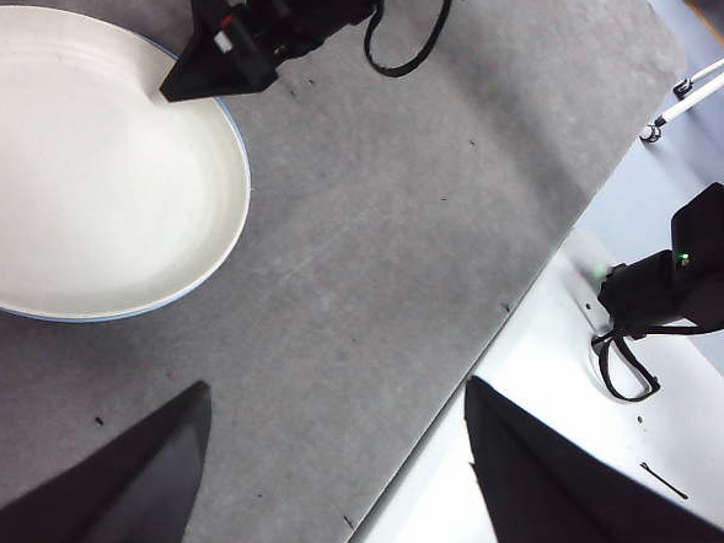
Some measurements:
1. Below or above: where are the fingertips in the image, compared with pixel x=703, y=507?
The fingertips appear above pixel x=703, y=507 in the image.
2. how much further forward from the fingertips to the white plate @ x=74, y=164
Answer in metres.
Around 0.215 m forward.
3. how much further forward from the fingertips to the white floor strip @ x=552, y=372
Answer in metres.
Around 0.297 m forward.
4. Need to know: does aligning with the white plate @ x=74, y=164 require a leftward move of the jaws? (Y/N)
Y
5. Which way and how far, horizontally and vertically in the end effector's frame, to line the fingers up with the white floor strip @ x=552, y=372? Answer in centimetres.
The gripper should go 17.5 cm to the right and 17.8 cm down.
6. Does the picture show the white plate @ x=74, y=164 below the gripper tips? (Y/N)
N.
